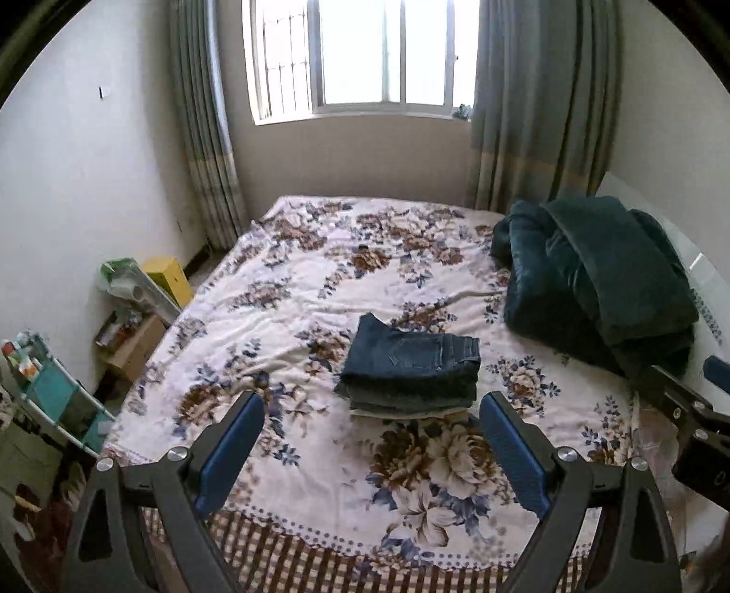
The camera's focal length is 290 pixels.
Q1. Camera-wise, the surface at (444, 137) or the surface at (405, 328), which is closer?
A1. surface at (405, 328)

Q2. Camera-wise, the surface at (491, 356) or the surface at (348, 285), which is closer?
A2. surface at (491, 356)

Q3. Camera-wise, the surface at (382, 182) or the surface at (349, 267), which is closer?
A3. surface at (349, 267)

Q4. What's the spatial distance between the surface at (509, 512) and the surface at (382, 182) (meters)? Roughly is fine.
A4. 1.75

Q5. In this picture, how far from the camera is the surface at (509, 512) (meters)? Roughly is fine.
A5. 0.45

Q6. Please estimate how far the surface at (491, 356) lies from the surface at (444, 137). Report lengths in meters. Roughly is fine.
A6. 1.28

